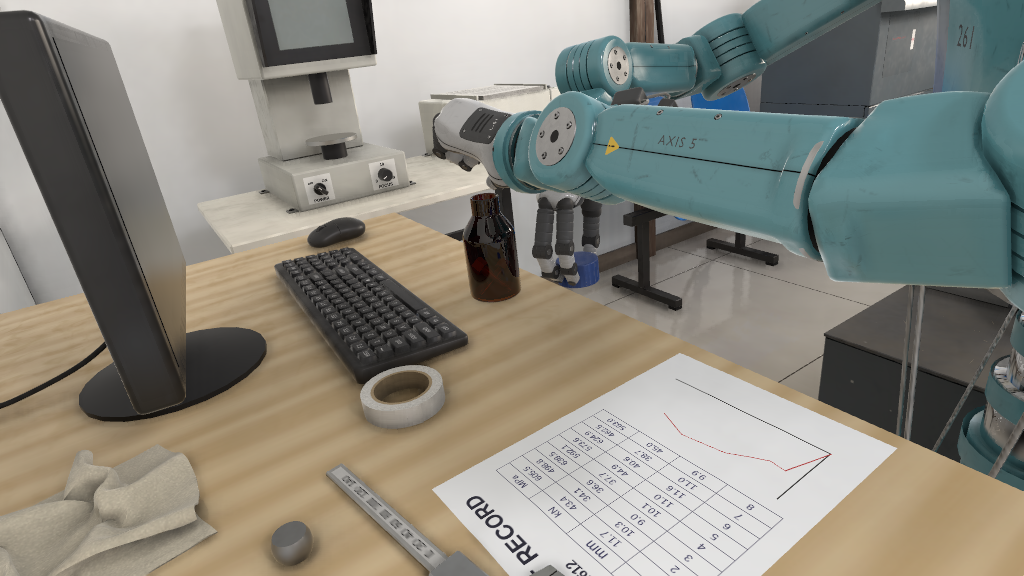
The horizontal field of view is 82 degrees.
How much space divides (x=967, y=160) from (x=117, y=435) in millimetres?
697

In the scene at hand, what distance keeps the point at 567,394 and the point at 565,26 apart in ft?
6.837

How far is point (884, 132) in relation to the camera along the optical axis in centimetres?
24.0

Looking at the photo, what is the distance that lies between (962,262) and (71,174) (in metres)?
0.531

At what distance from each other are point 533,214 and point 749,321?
3.127 feet

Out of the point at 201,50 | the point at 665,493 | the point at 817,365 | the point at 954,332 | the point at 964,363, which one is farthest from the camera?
the point at 817,365

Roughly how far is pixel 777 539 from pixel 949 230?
250 mm

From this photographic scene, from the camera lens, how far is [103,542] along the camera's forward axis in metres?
0.423

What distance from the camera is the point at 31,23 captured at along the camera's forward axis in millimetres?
384

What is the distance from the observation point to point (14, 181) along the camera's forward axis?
4.736ft

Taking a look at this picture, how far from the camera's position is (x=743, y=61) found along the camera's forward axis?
2.600 feet

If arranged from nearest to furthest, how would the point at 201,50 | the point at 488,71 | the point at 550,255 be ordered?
the point at 550,255, the point at 201,50, the point at 488,71

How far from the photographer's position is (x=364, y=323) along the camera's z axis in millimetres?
708

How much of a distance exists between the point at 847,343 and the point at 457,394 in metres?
0.901

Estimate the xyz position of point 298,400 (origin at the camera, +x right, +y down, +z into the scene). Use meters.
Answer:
(-0.222, 0.117, 0.608)

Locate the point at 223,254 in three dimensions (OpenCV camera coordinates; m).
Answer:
(-0.910, -0.106, 1.847)

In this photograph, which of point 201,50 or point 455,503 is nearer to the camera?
point 455,503

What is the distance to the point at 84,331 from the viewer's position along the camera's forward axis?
2.748ft

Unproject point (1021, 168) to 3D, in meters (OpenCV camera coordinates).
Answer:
(0.167, -0.039, 0.193)

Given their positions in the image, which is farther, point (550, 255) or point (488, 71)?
point (488, 71)

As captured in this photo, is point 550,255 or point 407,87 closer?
point 550,255

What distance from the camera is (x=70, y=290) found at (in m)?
1.569

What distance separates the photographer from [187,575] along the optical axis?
412 millimetres
